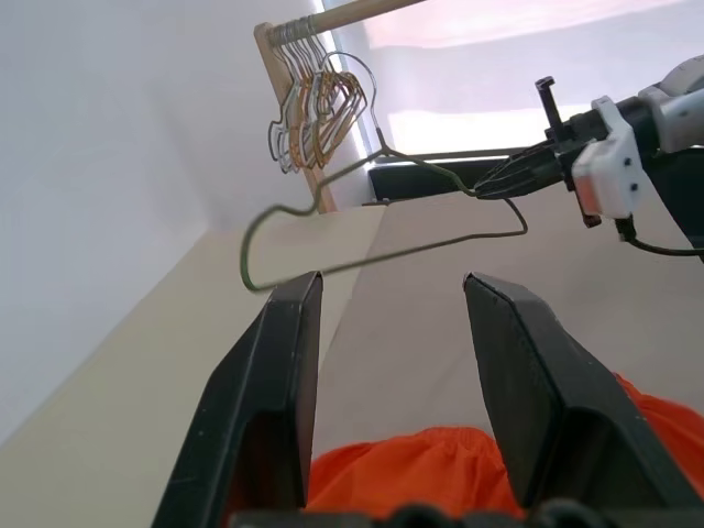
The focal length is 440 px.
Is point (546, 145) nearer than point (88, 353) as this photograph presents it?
Yes

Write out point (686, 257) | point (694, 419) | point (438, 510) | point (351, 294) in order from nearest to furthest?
point (438, 510), point (694, 419), point (686, 257), point (351, 294)

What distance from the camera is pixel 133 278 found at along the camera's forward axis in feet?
2.30

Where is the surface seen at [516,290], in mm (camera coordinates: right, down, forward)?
(32, 5, 84)

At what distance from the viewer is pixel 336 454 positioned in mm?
318

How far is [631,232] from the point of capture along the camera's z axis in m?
0.31

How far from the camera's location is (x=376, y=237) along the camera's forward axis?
694 millimetres

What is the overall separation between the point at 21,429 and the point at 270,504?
0.63 metres

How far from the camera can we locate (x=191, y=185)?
2.792 ft

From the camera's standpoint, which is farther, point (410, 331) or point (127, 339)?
point (127, 339)

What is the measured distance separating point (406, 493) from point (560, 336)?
262mm

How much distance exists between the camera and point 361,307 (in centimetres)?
54.5

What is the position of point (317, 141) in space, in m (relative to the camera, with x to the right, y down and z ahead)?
(-0.049, -0.183, 0.646)

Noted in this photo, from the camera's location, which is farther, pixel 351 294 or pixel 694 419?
pixel 351 294

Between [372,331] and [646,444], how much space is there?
440 mm

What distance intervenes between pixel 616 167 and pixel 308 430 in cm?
28.2

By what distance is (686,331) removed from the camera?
1.220 ft

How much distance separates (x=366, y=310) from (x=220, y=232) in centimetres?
48.2

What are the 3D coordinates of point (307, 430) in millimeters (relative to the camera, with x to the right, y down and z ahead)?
(-7, 28, 73)

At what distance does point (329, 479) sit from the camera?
0.30 m

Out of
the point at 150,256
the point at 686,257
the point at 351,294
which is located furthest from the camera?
the point at 150,256

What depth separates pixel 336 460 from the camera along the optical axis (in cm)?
31.5

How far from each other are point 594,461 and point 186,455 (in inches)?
2.44
